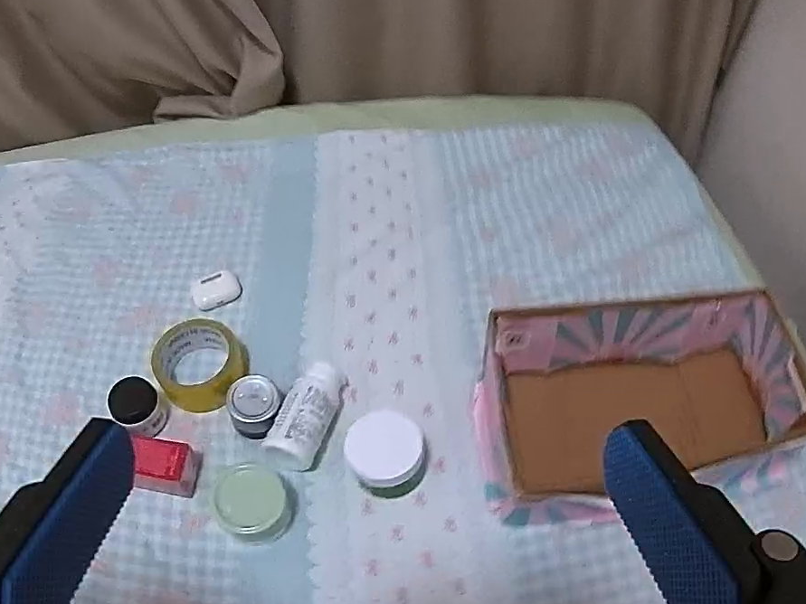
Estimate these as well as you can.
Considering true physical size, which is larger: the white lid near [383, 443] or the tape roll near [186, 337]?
tape roll

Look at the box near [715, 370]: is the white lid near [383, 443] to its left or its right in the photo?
left

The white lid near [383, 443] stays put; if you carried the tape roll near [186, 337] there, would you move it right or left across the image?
right

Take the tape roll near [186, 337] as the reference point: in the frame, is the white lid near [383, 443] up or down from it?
down

